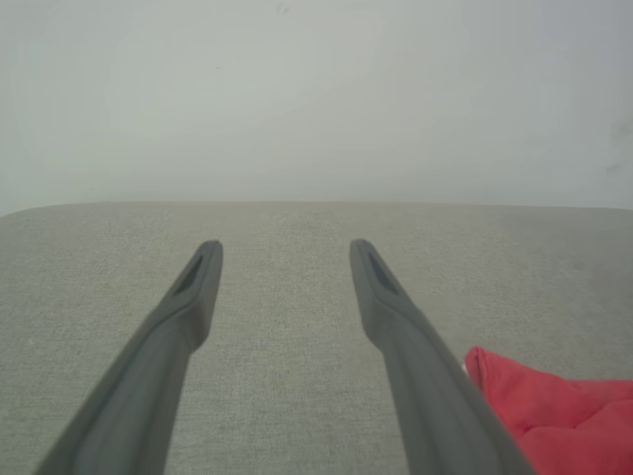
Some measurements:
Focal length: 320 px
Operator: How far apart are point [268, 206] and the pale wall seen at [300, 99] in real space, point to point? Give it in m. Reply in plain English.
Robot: 0.246 meters or so.
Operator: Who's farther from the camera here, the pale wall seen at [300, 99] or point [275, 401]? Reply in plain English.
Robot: Farther: the pale wall seen at [300, 99]
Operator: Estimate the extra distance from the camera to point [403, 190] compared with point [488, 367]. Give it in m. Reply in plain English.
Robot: 0.489 meters.
